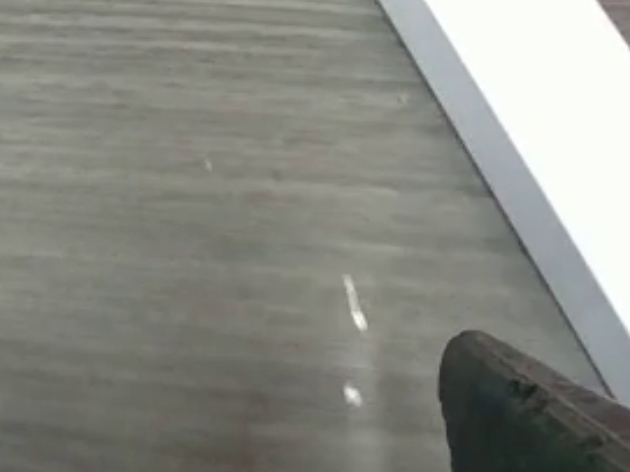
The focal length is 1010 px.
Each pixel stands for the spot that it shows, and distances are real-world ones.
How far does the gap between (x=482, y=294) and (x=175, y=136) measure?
2.70 inches

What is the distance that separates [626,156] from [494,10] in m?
0.04

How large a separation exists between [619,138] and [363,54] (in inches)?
2.20

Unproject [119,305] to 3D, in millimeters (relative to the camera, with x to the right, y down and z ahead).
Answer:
(-39, 14, 194)

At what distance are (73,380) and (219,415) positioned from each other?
0.03m

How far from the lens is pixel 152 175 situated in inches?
8.03

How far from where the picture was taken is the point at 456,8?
0.20m

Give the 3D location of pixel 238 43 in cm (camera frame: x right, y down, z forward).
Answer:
(-1.7, -4.1, 21.6)

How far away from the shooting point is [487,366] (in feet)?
0.44

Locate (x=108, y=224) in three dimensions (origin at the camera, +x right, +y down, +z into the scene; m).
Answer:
(-0.042, -0.002, 0.200)

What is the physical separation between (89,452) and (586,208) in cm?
9.9

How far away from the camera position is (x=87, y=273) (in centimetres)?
19.6

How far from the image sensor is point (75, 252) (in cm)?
19.7

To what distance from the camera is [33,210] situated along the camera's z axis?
0.20 metres

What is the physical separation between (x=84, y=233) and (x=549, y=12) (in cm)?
9.8

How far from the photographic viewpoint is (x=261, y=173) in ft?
0.67

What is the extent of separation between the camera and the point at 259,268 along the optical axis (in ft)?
0.65

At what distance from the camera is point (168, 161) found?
20.5cm
